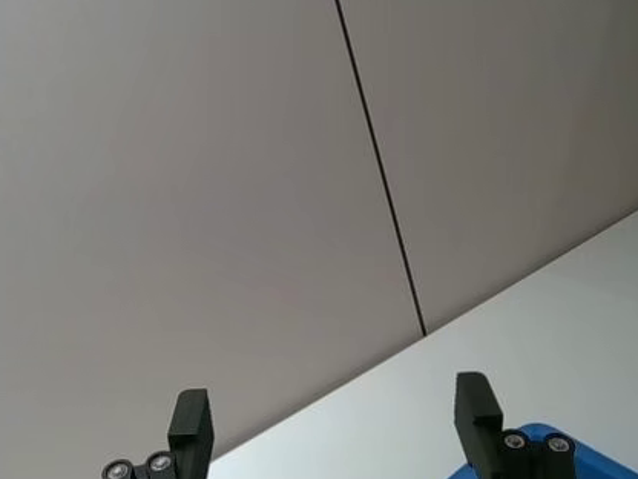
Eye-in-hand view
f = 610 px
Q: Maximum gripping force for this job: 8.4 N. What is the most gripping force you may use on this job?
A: 8.4 N
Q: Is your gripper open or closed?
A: Your gripper is open.
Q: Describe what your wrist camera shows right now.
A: Two dark gripper fingers with metal screws reach in from the bottom edge. Behind them is a plain greyish surface with a thin dark line running down it, meeting a paler white surface along a slanted edge. Part of a blue object is visible at the lower right.
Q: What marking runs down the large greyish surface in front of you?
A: A thin, dark straight line
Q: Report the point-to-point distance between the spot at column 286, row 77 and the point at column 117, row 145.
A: 0.148m.
